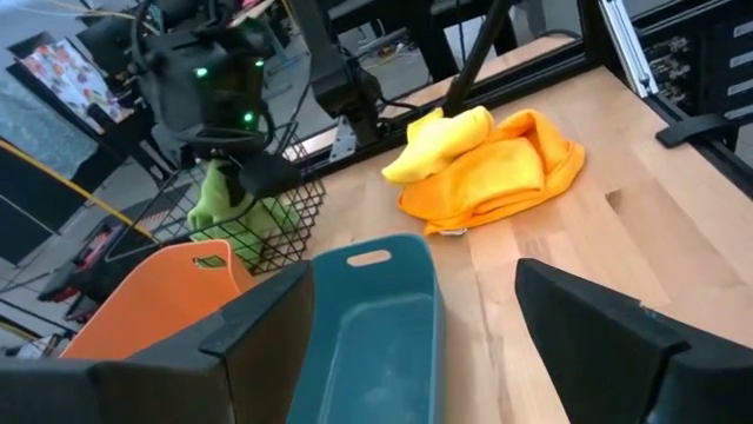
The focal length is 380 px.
Input: Check this for me: is the yellow towel located at (479, 171) wider than 7 cm? Reply YES or NO.
Output: YES
Input: how far and which way, in camera directions (left/right, up/down, forward/back), is the yellow towel located at (479, 171) from the green towel located at (254, 224)?
Output: right: 29.0 cm, up: 6.3 cm, back: 9.1 cm
